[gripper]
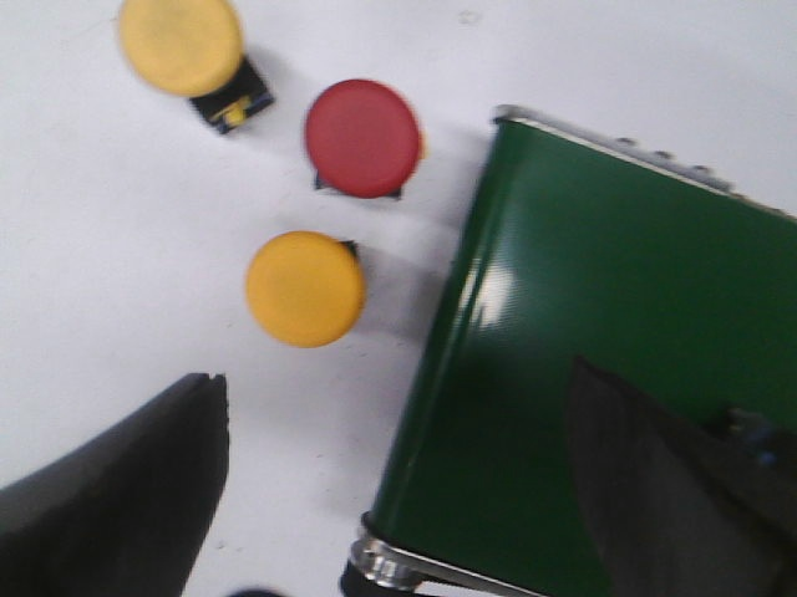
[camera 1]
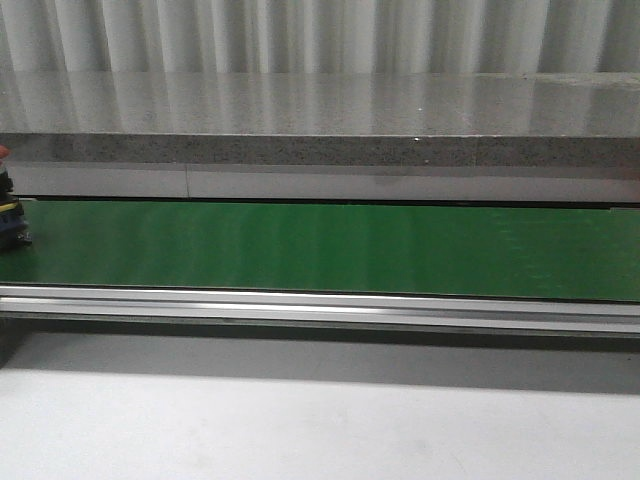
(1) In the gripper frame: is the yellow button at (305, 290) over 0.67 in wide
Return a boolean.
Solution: True
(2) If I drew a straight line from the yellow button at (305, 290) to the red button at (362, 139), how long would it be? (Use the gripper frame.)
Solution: 2.0 in
